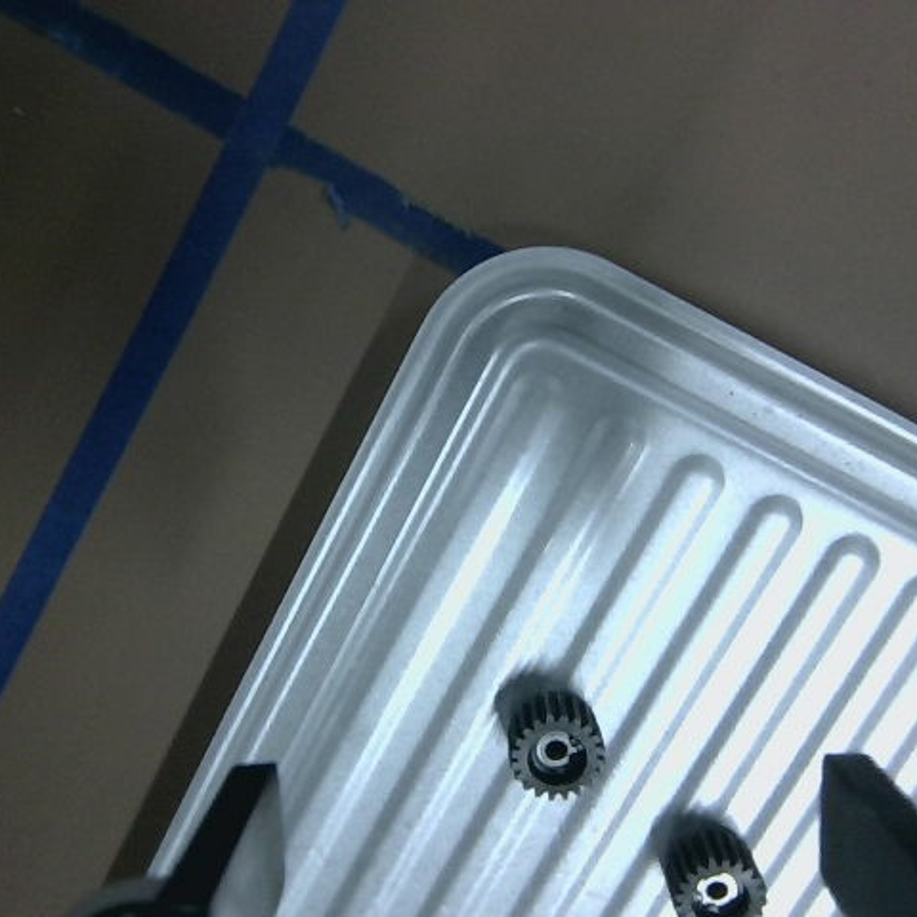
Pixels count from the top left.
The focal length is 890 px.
Operator: the small black toothed bearing gear seen at <558, 753> how wide
Spell it out.
Robot: twenty-one millimetres
